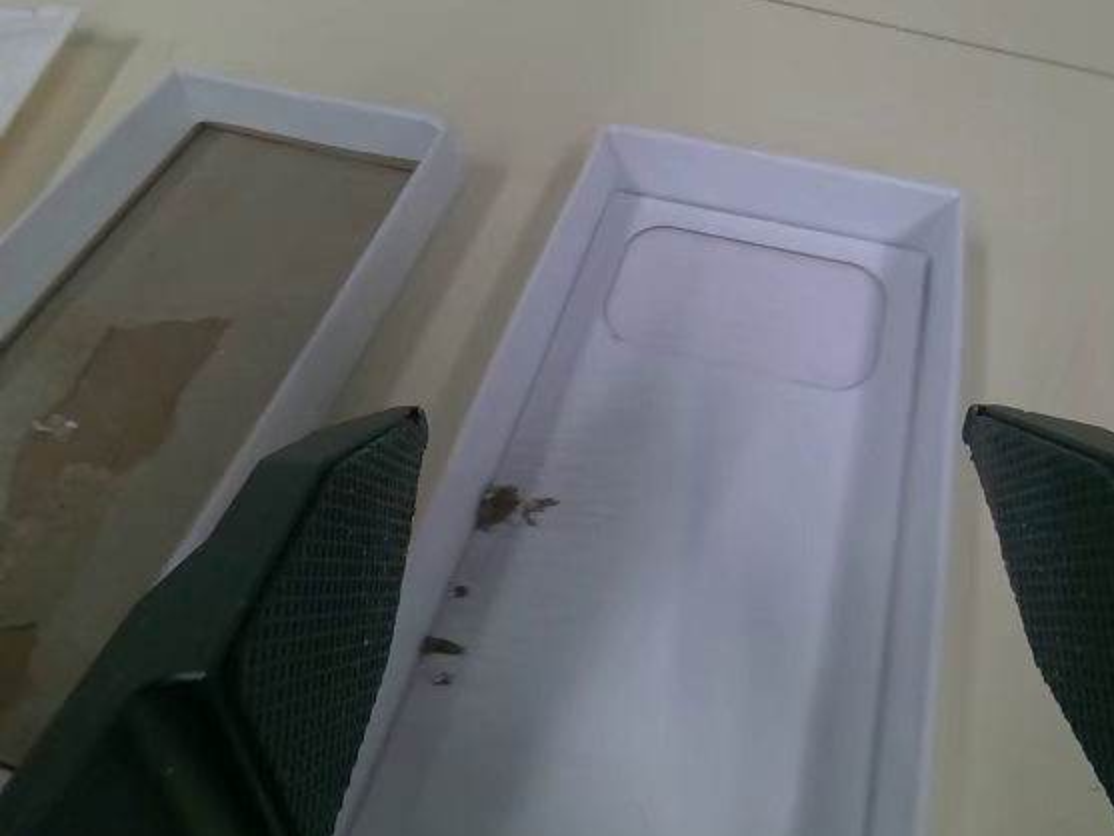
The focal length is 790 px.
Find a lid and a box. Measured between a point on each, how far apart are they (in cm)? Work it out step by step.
Lid: at (743, 503), depth ~ 18.1 cm
Box: at (181, 401), depth ~ 19.9 cm
Offset in the image plane ~ 14.2 cm
Depth offset = 19.9 - 18.1 = 1.8 cm
Total distance = sqrt(offset in the image plane**2 + depth offset**2) = sqrt(14.2**2 + 1.8**2) = 14.3 cm
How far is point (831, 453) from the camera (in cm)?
18.8
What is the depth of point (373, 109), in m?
0.235
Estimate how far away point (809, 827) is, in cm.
14.5
